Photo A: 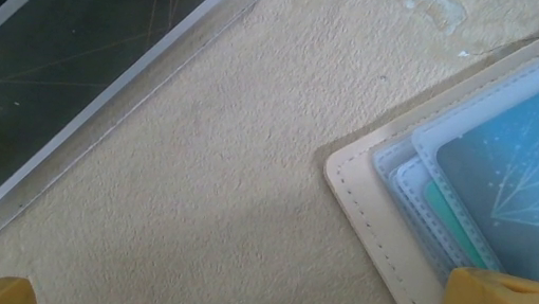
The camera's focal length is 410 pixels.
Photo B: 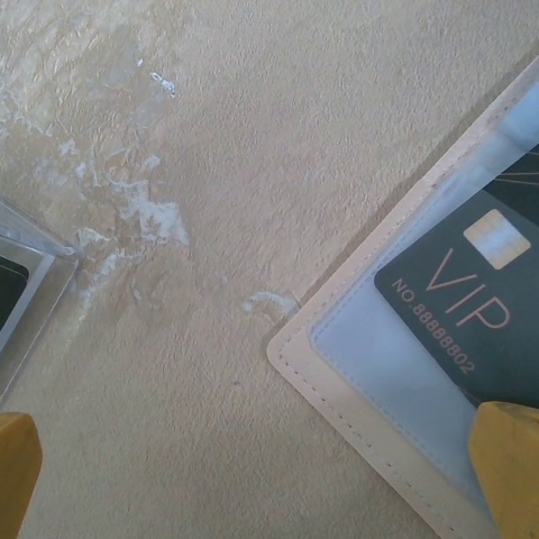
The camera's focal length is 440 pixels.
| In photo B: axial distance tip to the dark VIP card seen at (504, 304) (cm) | 1.1 |
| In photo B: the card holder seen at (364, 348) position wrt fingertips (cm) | right: 2.8, then up: 0.7, then forward: 1.8 |
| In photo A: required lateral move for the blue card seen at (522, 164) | right |
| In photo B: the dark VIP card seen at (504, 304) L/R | right |
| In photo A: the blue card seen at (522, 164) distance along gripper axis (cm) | 1.0 |
